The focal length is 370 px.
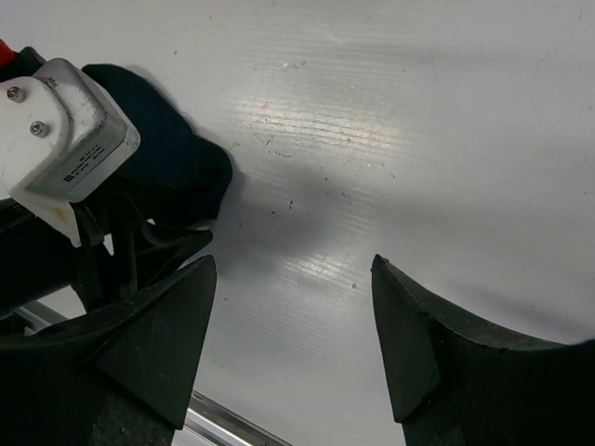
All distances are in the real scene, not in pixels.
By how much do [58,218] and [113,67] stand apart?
0.24m

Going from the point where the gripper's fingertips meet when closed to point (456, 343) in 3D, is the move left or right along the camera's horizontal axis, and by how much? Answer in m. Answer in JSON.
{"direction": "right", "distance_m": 0.034}

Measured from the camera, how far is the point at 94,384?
0.07m

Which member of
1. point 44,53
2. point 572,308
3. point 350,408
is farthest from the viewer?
point 44,53

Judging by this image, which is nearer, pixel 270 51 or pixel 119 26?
pixel 270 51

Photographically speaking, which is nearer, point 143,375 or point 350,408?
point 143,375

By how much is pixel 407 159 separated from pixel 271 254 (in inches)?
4.78

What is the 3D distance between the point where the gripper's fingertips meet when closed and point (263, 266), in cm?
14.0

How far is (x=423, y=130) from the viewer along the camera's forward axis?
0.770ft

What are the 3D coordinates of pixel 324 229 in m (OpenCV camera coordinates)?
(0.014, 0.006, 0.264)

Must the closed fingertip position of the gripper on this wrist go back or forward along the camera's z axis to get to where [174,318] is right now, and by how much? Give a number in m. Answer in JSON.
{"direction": "back", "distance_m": 0.045}

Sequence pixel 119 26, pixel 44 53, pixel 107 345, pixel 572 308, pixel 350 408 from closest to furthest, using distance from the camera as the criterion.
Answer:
pixel 107 345, pixel 572 308, pixel 350 408, pixel 119 26, pixel 44 53

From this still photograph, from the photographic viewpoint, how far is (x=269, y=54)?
27.8 centimetres

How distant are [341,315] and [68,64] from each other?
21.2 cm

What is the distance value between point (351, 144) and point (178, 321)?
0.18 meters

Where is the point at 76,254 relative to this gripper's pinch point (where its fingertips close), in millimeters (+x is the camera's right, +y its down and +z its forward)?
(-106, -2, 27)

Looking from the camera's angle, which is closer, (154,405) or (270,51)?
(154,405)

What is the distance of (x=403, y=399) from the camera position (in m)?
0.10

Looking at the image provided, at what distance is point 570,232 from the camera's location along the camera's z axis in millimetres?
204

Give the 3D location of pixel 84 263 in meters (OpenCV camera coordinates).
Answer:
(-0.112, 0.021, 0.183)

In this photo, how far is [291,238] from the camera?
27.5 centimetres

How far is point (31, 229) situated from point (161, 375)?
0.437 feet

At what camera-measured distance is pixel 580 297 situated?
0.20 metres

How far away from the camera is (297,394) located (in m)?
0.28

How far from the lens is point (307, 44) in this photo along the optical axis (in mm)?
265

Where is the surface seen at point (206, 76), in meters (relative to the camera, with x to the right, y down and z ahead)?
(-0.081, -0.120, 0.302)

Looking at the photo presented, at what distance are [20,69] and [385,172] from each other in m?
0.20
